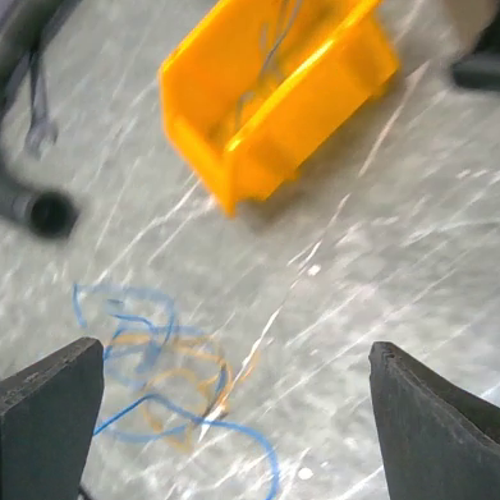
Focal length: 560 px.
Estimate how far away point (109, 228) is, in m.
0.538
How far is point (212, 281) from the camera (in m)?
0.456
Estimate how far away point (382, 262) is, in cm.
38.5
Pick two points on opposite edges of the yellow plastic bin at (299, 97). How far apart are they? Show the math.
Actual span ≈ 13.1 cm
Edges: (214, 8), (333, 131)
Span in the image = √((333 - 214)² + (131 - 8)²) = 171 px
